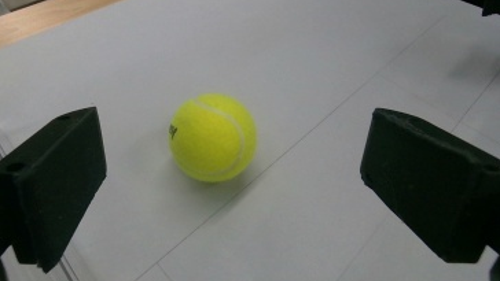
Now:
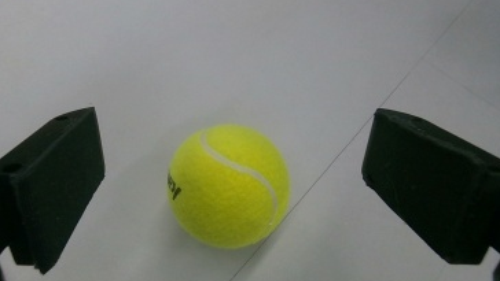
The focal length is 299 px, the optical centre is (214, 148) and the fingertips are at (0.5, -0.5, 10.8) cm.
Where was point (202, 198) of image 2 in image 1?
[191, 130]
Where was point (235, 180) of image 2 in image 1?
[213, 118]
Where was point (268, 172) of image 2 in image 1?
[237, 116]
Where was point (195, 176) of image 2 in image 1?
[186, 117]
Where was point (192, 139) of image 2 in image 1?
[187, 101]
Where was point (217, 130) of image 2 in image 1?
[205, 94]
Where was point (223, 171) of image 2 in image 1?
[205, 112]
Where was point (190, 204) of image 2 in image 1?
[182, 136]
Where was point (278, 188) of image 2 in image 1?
[244, 129]
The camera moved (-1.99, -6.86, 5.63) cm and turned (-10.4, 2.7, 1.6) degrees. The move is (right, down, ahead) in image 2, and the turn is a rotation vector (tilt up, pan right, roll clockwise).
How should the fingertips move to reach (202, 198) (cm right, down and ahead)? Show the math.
In image 1: (191, 130)
Lens distortion: small
With the camera's turn undone = (191, 130) rotated by (10.4, -2.7, -1.6) degrees = (175, 75)
Parallax in y = 75 - 198 = -123 px
Pixels from centre = 75 - 148 = -73 px
Depth = (focal length · move down - pixels from centre · move ahead) / parallax = (299 · (-6.86) - (-73) · 5.63) / (-123) = (-2051.14 - (-410.99)) / (-123) = -1640.15 / (-123) = 13.3 cm
Right of the camera = (x - centre x) · depth / focal length = (202 - 214) · 13.3 / 299 = -0.5 cm
Down from the camera = (y - centre y) · depth / focal length = (198 - 148) · 13.3 / 299 = 2.2 cm
Offset = (right, down, depth) - fingertips = (-0.5, 2.2, 13.3) - (0.5, -0.5, 10.8) = (-1.0, 2.7, 2.5) cm
Would closing now pinch that exact spot? no
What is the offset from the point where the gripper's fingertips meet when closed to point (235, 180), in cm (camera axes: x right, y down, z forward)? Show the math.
In image 1: (213, 118)
Lens distortion: small
With the camera's turn undone = (213, 118) rotated by (10.4, -2.7, -1.6) degrees = (197, 62)
Parallax in y = 62 - 180 = -118 px
Pixels from centre = 62 - 148 = -86 px
Depth = (focal length · move down - pixels from centre · move ahead) / parallax = (299 · (-6.86) - (-86) · 5.63) / (-118) = (-2051.14 - (-484.18)) / (-118) = -1566.96 / (-118) = 13.3 cm
Right of the camera = (x - centre x) · depth / focal length = (235 - 214) · 13.3 / 299 = 0.9 cm
Down from the camera = (y - centre y) · depth / focal length = (180 - 148) · 13.3 / 299 = 1.4 cm
Offset = (right, down, depth) - fingertips = (0.9, 1.4, 13.3) - (0.5, -0.5, 10.8) = (0.4, 1.9, 2.5) cm
Would closing now pinch that exact spot? no
